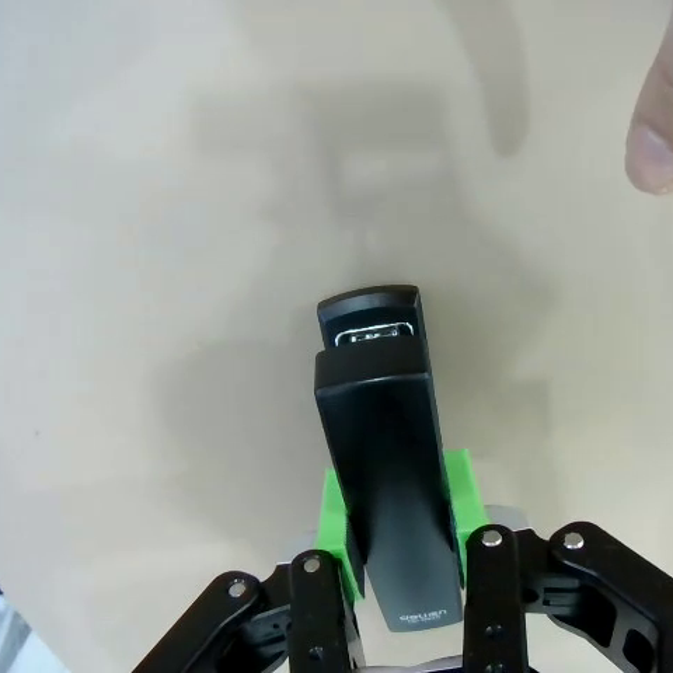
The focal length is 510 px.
Find the true width of the stapler at (382, 449).
=> About 0.026 m across.
